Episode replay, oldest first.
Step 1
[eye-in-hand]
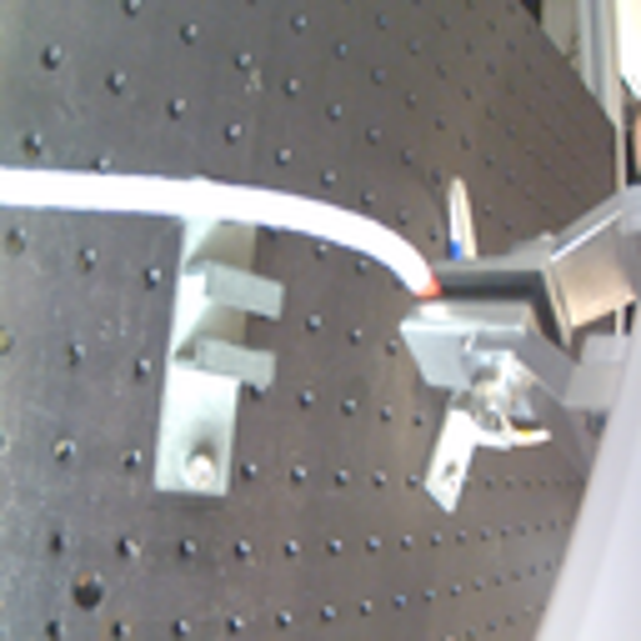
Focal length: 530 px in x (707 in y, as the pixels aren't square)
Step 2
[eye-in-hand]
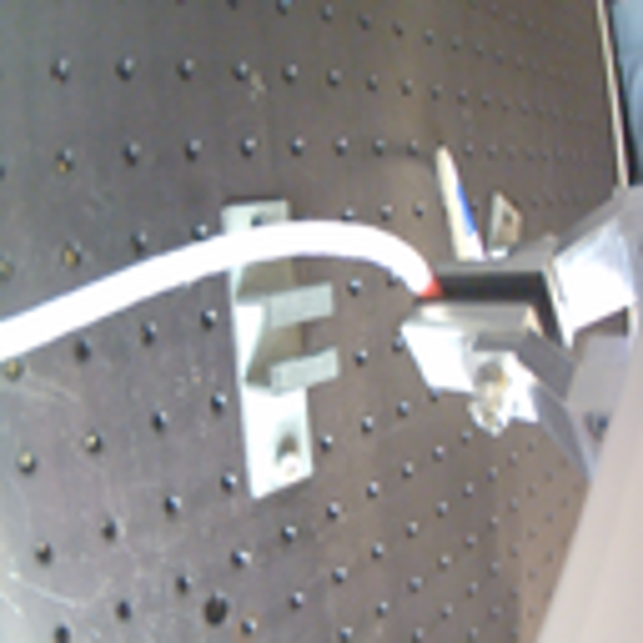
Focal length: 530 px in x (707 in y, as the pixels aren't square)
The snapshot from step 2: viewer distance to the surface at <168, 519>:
7.6 inches
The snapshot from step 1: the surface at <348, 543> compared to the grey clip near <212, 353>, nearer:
the grey clip near <212, 353>
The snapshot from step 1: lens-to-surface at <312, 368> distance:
9.2 inches
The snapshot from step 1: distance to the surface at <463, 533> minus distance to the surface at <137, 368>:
4.6 inches
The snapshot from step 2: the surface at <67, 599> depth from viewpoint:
6.6 inches
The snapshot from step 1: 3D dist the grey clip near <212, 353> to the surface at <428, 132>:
6.6 inches
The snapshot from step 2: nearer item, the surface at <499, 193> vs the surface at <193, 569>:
the surface at <193, 569>
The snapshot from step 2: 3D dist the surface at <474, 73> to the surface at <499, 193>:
2.3 inches
